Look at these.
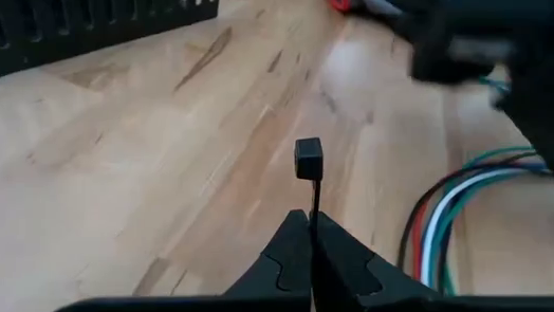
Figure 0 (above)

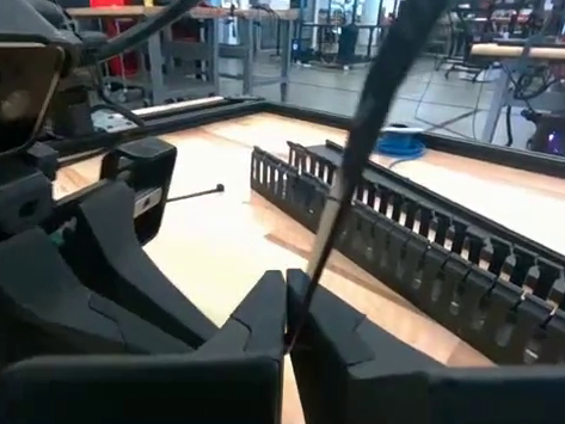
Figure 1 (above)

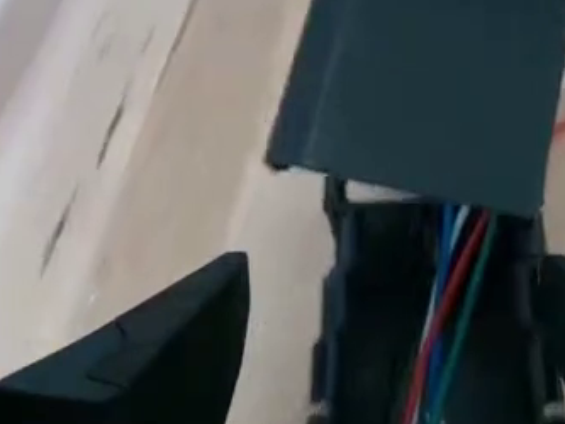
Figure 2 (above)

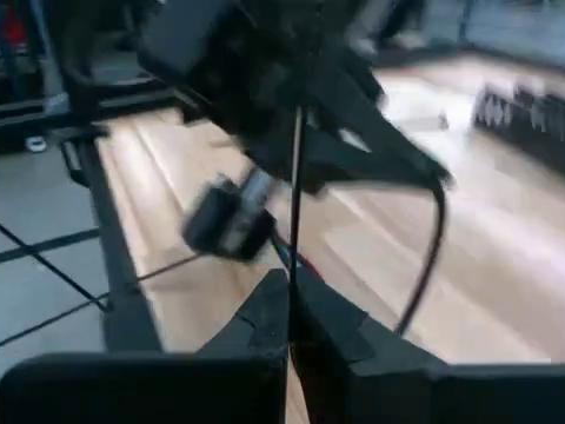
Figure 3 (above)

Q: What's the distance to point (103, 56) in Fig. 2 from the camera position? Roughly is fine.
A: 22 centimetres
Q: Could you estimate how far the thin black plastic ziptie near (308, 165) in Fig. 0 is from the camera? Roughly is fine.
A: 9 centimetres
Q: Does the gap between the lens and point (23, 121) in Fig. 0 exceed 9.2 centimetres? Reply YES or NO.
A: YES
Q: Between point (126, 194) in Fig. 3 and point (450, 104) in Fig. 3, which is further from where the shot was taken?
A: Point (450, 104) in Fig. 3
